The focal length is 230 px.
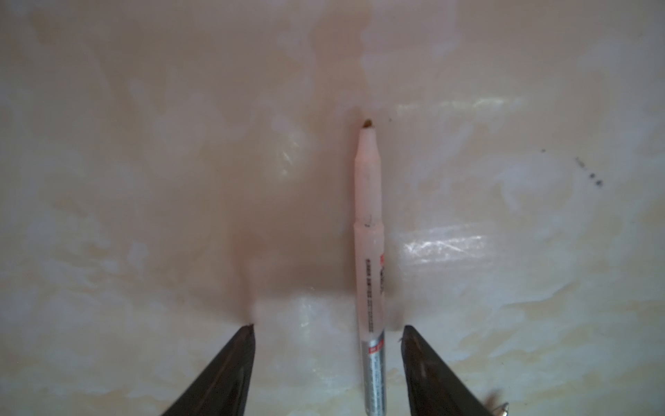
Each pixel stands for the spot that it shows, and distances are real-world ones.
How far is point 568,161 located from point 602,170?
0.040ft

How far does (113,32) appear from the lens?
0.066 metres

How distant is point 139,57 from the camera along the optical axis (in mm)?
68

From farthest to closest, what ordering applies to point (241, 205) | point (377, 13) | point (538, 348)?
point (538, 348) → point (241, 205) → point (377, 13)

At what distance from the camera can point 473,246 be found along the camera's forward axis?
0.086m

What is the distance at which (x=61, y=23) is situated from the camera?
6.5 cm

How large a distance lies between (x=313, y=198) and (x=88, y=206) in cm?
8.3

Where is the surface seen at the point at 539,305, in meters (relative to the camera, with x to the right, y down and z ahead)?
(0.087, 0.039, 0.095)

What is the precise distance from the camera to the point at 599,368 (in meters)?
0.107

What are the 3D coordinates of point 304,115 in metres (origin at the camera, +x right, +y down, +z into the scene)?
(-0.007, -0.025, 0.072)

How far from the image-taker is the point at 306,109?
2.81 inches

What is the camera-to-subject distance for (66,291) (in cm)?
10.0

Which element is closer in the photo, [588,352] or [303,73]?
[303,73]

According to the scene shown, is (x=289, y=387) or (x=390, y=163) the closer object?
(x=390, y=163)

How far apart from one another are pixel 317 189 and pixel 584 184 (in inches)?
3.50

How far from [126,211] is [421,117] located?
0.107 meters

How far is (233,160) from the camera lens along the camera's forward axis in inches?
3.06

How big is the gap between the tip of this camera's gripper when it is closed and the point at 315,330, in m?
0.011

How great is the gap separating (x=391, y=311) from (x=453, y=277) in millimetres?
28

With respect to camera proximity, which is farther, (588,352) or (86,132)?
(588,352)

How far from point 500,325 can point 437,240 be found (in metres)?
0.051

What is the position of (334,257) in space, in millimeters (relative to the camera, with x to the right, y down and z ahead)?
(3, 19, 90)

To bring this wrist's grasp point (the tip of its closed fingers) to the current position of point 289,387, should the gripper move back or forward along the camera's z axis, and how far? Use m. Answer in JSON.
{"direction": "forward", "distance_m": 0.024}

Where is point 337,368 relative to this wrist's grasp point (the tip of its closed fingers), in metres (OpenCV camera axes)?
(0.006, 0.023, 0.018)

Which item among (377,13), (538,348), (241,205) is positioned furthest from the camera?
(538,348)

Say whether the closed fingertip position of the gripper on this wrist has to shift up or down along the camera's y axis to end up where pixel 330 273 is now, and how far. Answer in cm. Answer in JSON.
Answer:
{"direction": "up", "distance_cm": 2.5}

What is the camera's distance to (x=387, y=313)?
0.099 meters
